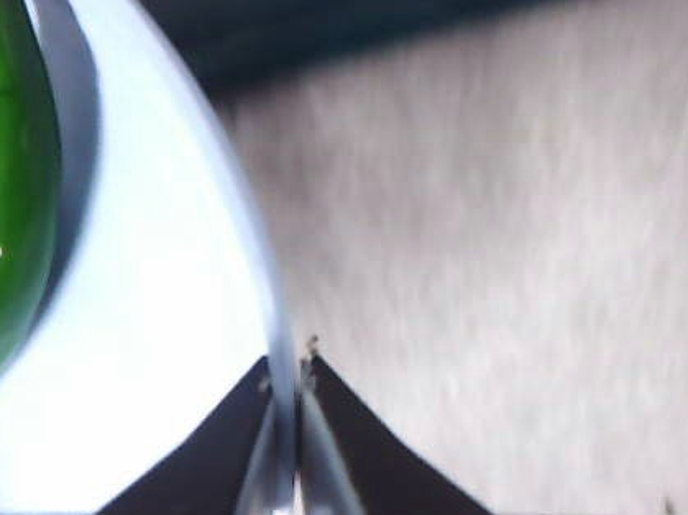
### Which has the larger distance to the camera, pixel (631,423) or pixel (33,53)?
Pixel (631,423).

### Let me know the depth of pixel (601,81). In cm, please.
19.2cm.

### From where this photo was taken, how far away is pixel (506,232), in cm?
20.9cm.

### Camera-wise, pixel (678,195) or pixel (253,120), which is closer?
Pixel (678,195).

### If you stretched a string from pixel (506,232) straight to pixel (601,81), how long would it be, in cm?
4.6cm.

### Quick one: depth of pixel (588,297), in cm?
20.4cm.

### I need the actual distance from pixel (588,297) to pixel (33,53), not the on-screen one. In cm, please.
15.0cm.

